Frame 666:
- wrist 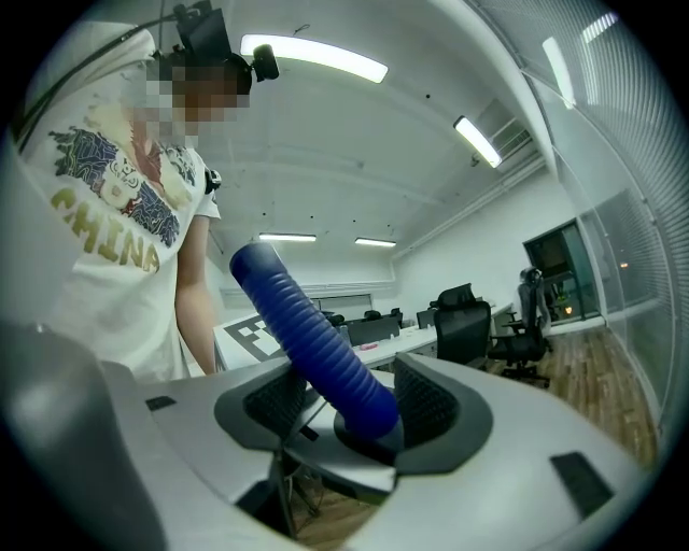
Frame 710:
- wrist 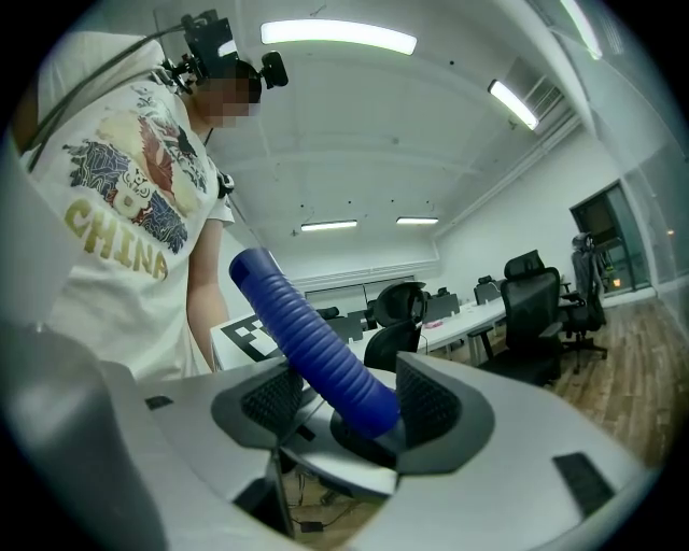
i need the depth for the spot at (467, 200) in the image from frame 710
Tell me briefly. That's 355 centimeters.
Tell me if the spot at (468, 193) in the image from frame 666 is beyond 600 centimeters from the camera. No.
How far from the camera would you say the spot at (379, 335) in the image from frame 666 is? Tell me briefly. Approximately 186 centimeters.
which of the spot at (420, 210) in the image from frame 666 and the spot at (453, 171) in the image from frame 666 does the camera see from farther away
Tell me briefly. The spot at (420, 210) in the image from frame 666 is the farther one.
